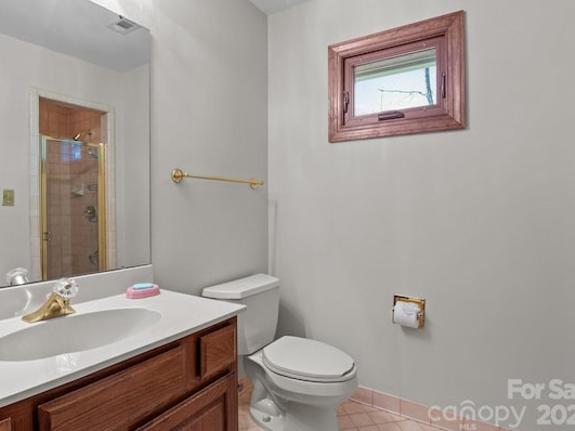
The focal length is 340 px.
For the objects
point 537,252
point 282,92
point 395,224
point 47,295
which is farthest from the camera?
point 282,92

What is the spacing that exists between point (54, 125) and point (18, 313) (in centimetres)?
64

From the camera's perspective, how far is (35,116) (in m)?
1.09

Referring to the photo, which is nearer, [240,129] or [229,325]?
[229,325]

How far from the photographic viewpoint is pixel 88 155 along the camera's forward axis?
1.26 m

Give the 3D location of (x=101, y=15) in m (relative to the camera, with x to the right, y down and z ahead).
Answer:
(-0.74, -0.79, 1.29)

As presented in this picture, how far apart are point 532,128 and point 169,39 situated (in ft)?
5.57

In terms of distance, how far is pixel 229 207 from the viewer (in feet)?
6.27

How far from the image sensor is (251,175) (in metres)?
2.08

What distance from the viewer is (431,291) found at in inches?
69.5

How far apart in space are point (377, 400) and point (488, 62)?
6.00ft

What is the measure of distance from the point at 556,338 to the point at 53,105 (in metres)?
2.22

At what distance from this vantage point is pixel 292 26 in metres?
2.12

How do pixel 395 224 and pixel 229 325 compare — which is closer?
pixel 229 325

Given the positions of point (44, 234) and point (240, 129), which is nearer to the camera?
point (44, 234)

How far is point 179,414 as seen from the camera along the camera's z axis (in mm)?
939

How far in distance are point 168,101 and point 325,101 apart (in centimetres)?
93

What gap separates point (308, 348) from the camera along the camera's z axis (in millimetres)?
1682

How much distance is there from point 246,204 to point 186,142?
554 mm

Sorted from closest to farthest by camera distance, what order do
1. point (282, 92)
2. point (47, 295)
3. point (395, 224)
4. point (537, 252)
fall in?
point (47, 295)
point (537, 252)
point (395, 224)
point (282, 92)

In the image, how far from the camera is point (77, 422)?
0.70 m

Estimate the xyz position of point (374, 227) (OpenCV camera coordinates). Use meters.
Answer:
(0.48, 0.07, 1.90)

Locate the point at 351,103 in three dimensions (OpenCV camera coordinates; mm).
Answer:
(370, -655, 1980)
